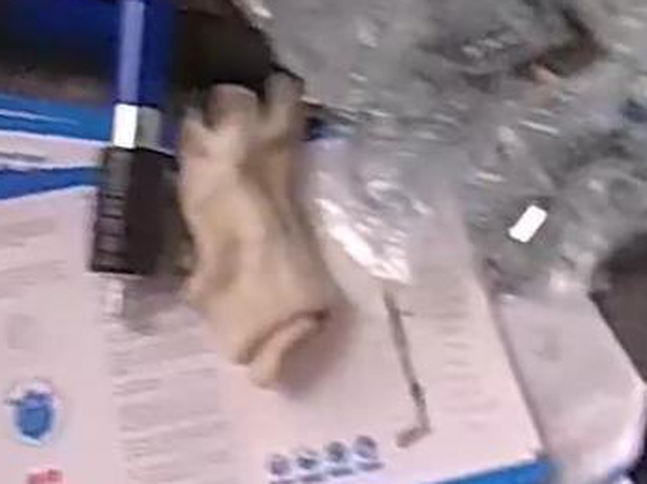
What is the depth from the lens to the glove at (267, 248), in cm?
56.8
